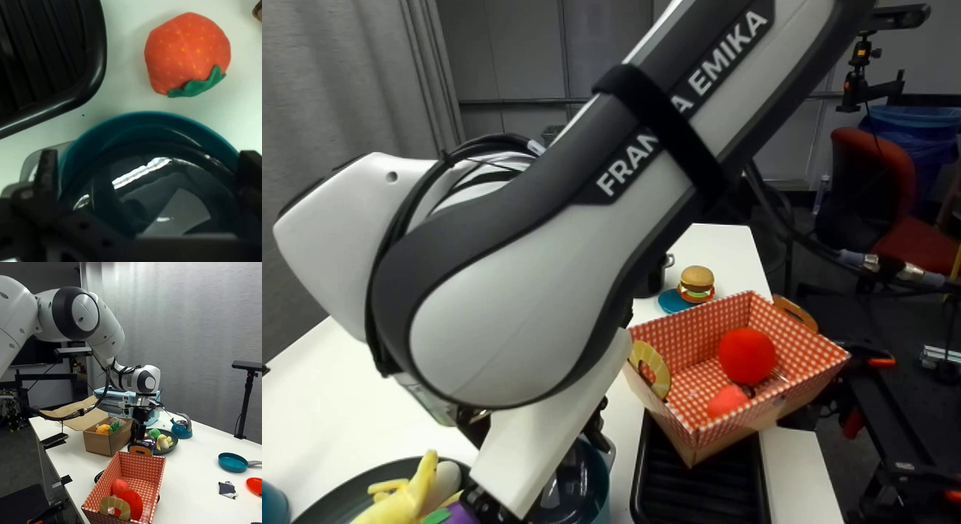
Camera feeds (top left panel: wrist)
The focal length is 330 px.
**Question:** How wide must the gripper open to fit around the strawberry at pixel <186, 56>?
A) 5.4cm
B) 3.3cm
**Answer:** A

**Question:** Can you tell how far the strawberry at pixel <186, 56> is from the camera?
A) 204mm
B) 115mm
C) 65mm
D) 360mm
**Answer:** A

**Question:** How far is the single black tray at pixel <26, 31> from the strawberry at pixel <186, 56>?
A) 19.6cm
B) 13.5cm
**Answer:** B

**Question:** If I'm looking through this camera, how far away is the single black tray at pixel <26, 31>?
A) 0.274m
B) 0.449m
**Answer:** A

